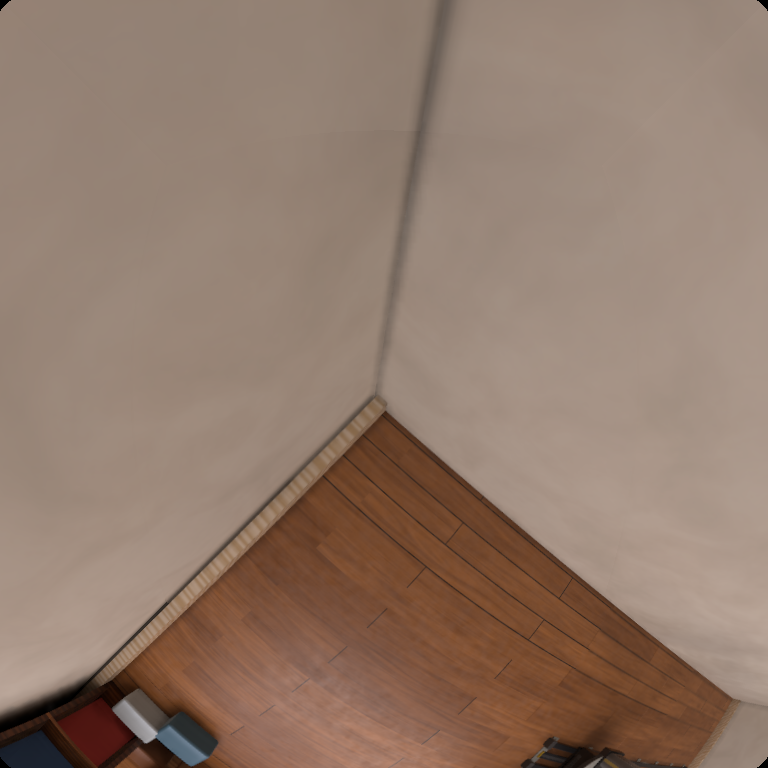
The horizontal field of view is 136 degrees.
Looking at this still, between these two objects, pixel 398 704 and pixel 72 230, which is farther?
pixel 398 704

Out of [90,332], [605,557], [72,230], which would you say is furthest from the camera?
[605,557]

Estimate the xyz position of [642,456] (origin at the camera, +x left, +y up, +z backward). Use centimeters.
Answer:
(-57.7, -16.2, -54.6)

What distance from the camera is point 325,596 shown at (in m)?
1.255

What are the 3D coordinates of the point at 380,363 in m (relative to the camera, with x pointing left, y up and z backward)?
(0.014, 0.079, -1.245)

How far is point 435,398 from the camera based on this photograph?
1.118 meters

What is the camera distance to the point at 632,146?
0.740 ft

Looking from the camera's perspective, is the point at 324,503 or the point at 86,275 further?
the point at 324,503

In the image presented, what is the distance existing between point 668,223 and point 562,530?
1.240m

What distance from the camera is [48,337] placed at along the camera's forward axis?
0.188 m

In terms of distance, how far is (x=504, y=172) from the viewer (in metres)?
0.387

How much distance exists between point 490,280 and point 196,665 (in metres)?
2.062

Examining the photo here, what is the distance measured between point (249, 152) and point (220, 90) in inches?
3.25

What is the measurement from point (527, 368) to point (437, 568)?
1.137m

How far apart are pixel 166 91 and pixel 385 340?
3.143ft

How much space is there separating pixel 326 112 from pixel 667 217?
17.11 inches

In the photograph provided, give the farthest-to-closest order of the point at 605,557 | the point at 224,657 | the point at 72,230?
1. the point at 224,657
2. the point at 605,557
3. the point at 72,230

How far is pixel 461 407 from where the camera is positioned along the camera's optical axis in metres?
1.026

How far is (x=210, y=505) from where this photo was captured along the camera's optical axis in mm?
809

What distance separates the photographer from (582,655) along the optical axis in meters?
1.143

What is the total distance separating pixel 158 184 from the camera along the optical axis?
20.1 cm

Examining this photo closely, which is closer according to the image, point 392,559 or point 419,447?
point 392,559

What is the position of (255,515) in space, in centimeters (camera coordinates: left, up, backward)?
(59.0, -60.4, -131.9)
